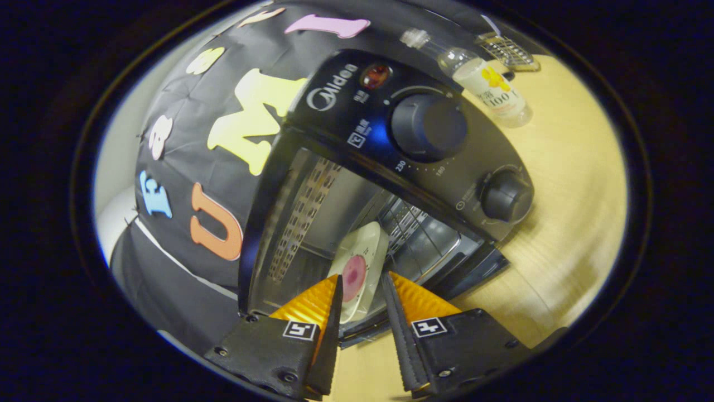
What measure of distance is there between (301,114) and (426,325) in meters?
0.124

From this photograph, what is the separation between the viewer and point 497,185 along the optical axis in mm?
85

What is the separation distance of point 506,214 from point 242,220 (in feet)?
2.205

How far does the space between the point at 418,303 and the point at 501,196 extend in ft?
0.289

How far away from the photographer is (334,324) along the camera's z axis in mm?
76

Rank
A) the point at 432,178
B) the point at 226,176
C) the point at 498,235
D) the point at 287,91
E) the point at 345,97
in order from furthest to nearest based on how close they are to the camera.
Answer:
1. the point at 226,176
2. the point at 287,91
3. the point at 498,235
4. the point at 432,178
5. the point at 345,97

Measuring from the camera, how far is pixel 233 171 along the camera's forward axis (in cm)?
46.8

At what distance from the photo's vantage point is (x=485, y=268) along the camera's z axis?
0.116 meters

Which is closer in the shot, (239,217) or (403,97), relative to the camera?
(403,97)

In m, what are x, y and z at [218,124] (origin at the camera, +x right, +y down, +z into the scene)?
(-0.471, -0.304, 0.403)

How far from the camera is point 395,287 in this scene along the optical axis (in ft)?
0.365

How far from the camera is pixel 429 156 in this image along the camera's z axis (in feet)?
0.231

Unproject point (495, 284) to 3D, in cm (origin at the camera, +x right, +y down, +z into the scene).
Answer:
(12.7, 8.5, 11.5)

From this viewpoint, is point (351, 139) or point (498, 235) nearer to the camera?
point (351, 139)

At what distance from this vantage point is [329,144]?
7.8 cm

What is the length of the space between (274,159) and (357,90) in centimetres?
5.7

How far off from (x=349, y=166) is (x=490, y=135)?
0.084m

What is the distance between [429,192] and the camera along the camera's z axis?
9.0 cm

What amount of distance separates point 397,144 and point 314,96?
4.6cm

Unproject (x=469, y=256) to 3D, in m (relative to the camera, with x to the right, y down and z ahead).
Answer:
(0.099, 0.053, 0.132)

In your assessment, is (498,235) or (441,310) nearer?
(441,310)

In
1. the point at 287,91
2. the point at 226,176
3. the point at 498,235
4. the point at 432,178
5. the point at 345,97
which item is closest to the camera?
the point at 345,97

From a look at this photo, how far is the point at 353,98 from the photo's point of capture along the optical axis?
66 mm
